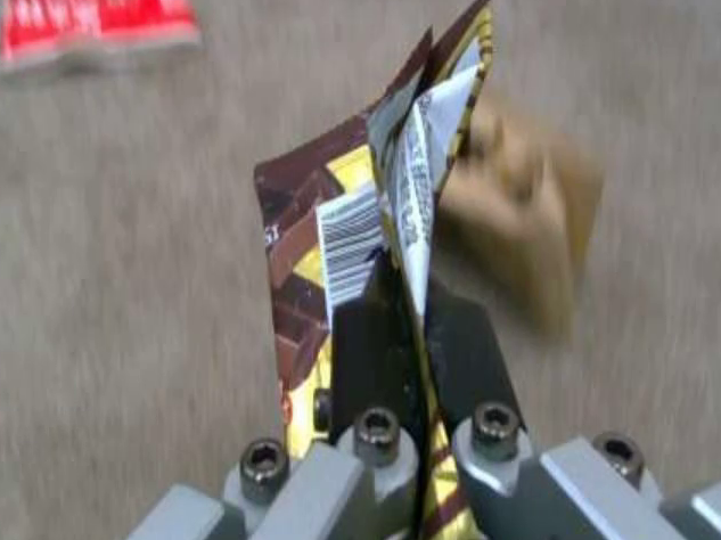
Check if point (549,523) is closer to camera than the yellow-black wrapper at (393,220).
yes
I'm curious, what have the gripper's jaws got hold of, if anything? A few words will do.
A brown and yellow wrapper
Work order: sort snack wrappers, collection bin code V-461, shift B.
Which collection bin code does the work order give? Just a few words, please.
Bin code V-461
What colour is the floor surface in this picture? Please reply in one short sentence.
The floor is greyish-brown.
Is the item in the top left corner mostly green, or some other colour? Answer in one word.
Red
